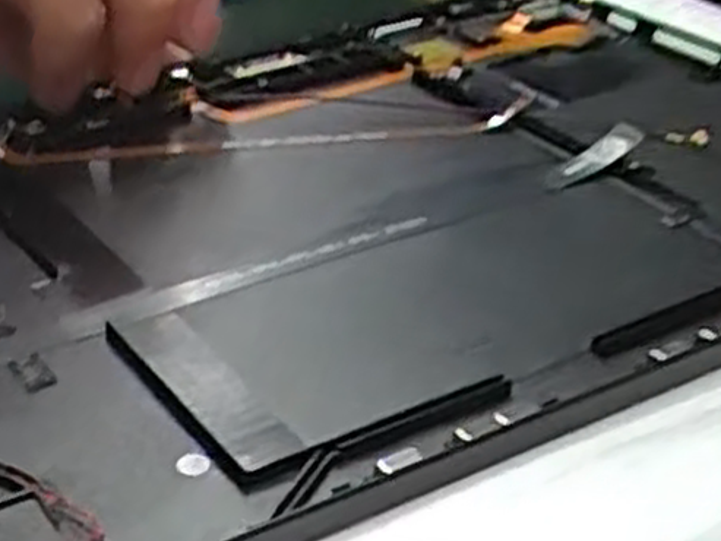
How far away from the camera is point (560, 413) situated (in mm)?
170

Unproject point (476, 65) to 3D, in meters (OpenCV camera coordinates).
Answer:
(0.027, -0.049, 0.290)

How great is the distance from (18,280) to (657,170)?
12.8 centimetres

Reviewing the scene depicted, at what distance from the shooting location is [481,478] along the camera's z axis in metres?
0.16

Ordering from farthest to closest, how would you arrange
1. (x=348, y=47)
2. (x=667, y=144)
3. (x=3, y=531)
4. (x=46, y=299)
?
(x=348, y=47), (x=667, y=144), (x=46, y=299), (x=3, y=531)

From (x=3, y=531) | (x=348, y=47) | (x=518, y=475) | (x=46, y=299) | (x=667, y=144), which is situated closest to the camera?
(x=3, y=531)

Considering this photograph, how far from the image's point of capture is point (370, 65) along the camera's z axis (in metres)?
0.29

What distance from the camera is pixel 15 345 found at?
0.19m

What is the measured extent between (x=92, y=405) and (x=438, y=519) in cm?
5.6

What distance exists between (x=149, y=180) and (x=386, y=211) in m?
0.05

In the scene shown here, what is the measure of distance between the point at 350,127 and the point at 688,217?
0.246 ft

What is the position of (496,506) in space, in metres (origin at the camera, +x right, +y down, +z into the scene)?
(0.019, 0.034, 0.165)

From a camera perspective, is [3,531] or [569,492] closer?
[3,531]

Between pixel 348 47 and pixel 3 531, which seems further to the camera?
pixel 348 47

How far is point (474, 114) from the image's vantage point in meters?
0.26

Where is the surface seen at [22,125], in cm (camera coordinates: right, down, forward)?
(-7.5, -3.2, 25.5)

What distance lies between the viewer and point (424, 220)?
0.23m

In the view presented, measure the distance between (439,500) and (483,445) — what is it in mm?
10

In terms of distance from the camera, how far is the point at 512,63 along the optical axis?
290mm

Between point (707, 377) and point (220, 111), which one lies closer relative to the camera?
point (707, 377)

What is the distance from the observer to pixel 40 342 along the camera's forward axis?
0.615ft

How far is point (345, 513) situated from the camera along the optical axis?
0.15 metres

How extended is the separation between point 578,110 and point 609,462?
0.366 ft
